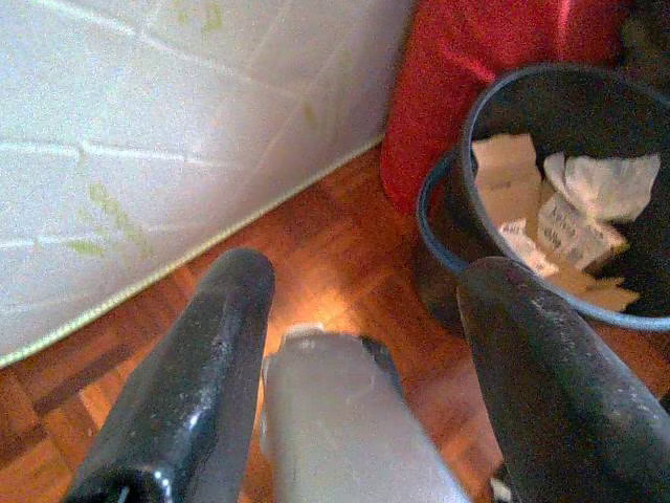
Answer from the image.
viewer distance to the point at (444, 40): 17.5 inches.
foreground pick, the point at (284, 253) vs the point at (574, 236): The point at (574, 236).
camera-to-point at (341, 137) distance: 25.6 inches.
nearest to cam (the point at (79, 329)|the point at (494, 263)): The point at (494, 263).
